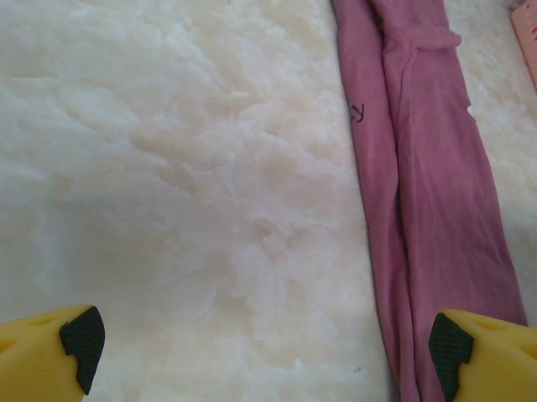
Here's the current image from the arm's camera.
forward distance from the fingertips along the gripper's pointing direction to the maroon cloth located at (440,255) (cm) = 16.0
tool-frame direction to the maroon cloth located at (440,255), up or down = down
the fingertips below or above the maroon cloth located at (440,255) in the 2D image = below
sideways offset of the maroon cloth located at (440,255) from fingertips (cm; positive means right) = 14.7
